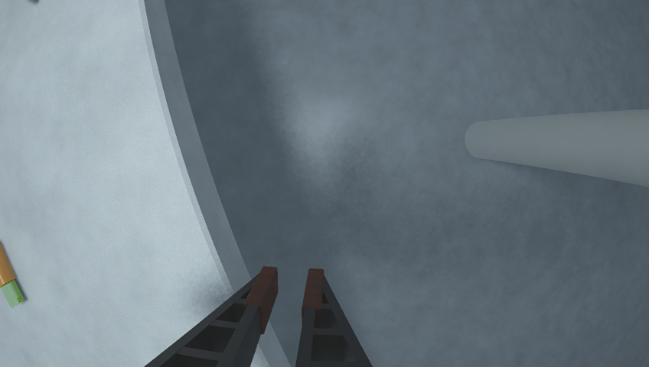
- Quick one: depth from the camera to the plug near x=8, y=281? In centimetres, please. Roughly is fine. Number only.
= 13
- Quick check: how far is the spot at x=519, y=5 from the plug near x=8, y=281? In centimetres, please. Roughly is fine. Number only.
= 105
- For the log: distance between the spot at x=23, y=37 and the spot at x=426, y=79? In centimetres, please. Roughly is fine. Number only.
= 74
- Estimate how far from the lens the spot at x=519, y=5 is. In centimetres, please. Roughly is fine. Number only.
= 68
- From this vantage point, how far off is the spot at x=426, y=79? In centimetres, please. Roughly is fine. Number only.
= 71
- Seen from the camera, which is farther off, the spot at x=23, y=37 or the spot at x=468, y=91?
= spot at x=468, y=91
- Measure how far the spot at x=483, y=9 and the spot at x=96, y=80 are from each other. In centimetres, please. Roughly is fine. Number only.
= 86
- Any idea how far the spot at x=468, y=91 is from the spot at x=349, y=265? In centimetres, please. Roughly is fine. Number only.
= 52
